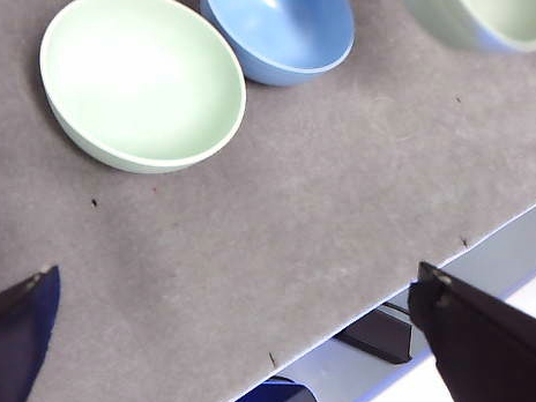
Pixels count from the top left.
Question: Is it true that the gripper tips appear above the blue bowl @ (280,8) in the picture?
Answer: no

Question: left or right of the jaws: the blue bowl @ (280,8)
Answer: right

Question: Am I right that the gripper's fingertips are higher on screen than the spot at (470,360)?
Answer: yes

